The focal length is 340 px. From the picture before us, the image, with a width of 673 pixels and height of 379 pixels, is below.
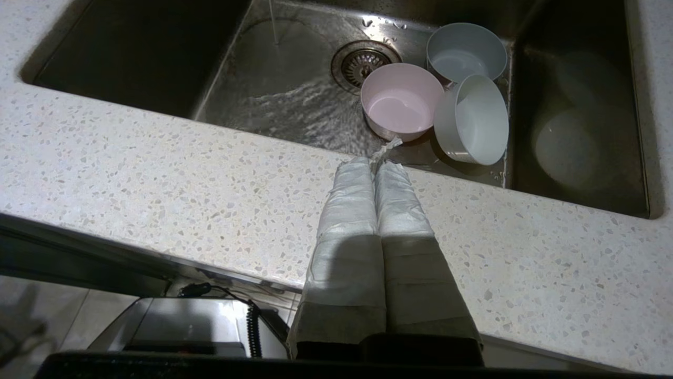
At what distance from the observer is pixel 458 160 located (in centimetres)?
45.2

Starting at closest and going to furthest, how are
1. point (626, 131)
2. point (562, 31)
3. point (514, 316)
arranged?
point (514, 316)
point (626, 131)
point (562, 31)

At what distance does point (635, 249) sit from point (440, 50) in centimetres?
41.3

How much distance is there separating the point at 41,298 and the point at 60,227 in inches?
41.21

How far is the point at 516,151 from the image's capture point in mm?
472

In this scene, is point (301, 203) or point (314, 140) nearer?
point (301, 203)

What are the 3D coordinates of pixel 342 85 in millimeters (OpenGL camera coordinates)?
(8, 166, -537)

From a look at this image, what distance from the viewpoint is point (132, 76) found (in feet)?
1.262

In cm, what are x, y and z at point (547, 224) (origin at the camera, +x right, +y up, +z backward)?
(13.5, -2.2, -21.7)

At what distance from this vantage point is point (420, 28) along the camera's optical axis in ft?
1.866

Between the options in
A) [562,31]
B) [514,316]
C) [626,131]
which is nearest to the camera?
[514,316]

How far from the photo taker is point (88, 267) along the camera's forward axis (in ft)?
2.242

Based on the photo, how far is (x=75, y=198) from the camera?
22.6cm

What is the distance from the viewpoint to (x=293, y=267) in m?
0.210

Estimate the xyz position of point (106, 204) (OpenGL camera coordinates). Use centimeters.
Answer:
(-15.4, -1.0, -22.5)

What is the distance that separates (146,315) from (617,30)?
38.12 inches

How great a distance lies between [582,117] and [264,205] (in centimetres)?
33.4

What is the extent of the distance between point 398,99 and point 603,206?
30.0cm

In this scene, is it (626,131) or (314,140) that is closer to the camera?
(626,131)

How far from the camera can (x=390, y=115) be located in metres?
0.501

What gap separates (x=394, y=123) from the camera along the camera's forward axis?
1.629 feet

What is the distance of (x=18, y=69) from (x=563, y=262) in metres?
0.426

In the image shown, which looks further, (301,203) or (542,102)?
(542,102)
